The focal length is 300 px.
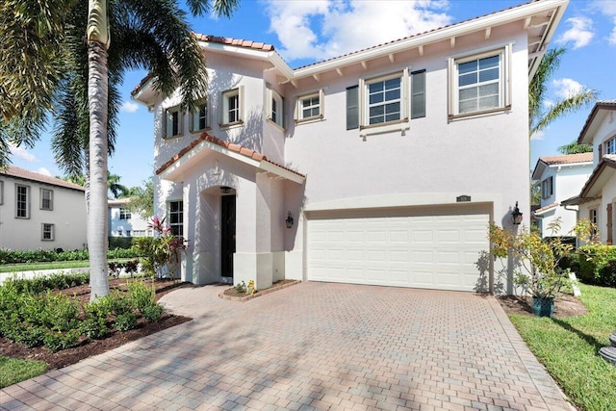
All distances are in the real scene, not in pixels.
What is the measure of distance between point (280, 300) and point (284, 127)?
6.75m

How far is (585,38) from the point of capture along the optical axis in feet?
37.8

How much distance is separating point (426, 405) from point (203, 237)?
8782 mm

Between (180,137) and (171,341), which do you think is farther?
(180,137)

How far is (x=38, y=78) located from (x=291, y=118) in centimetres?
737

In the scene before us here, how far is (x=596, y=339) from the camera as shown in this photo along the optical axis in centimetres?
530

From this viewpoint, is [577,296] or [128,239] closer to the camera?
[577,296]

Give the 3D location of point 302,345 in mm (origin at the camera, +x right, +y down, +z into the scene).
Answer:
(-91, 2394, 5191)

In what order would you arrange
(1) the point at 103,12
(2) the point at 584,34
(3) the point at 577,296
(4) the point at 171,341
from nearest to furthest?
(4) the point at 171,341, (1) the point at 103,12, (3) the point at 577,296, (2) the point at 584,34

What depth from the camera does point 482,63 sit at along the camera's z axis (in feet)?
29.7

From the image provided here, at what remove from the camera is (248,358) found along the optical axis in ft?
15.4

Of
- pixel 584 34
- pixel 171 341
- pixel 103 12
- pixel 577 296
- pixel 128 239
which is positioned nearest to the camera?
pixel 171 341

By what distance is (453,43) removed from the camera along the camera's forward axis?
29.9 feet

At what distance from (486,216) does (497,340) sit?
4.66 meters

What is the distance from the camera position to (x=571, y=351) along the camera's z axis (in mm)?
4781

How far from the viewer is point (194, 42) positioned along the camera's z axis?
959cm

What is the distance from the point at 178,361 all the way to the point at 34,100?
21.3 feet

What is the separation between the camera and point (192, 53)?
31.3 ft

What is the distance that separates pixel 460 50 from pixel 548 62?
976 cm

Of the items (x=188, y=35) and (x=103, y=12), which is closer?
(x=103, y=12)

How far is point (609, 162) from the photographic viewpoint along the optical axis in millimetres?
12156

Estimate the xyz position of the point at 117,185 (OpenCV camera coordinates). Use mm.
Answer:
(-28502, -3031, 45375)

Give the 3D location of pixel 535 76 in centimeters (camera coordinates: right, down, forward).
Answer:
(1138, -645, 1512)
